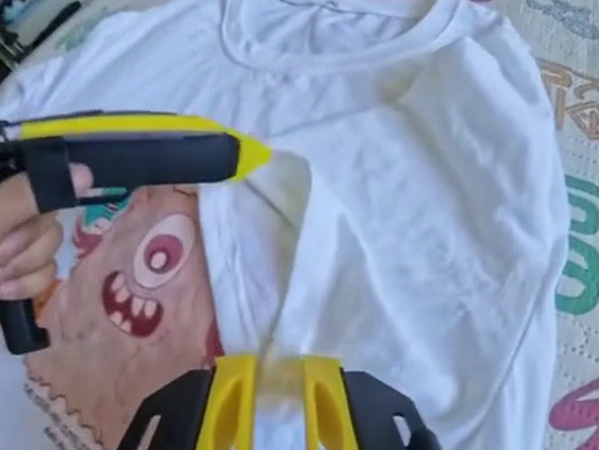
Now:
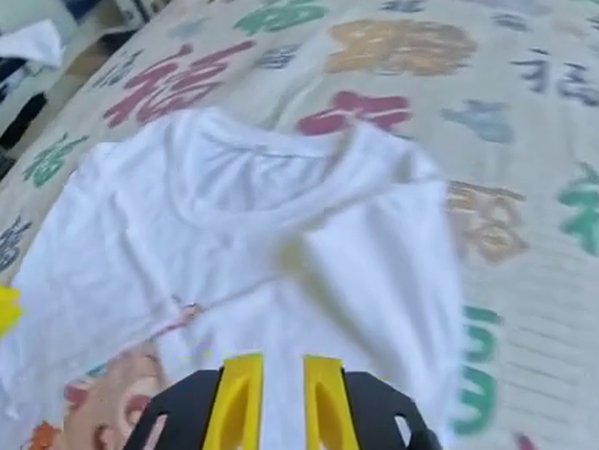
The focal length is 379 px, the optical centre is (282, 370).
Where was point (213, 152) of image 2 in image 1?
[273, 6]
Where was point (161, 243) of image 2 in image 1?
[207, 83]
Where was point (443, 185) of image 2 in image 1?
[534, 60]
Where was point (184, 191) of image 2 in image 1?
[239, 37]
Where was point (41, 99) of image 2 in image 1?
[75, 5]
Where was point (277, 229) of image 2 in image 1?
[348, 71]
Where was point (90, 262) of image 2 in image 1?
[119, 107]
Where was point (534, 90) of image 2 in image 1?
out of view
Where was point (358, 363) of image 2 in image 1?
[444, 211]
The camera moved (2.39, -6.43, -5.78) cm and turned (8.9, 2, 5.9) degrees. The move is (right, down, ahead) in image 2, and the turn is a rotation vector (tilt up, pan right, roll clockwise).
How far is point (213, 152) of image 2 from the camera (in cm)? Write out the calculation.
In image 1: (273, 6)
Lens distortion: too large to triangulate
Depth by eye ≈ 37.9 cm
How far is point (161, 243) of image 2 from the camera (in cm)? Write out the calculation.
In image 1: (207, 83)
Lens distortion: too large to triangulate
Depth by eye ≈ 35.3 cm
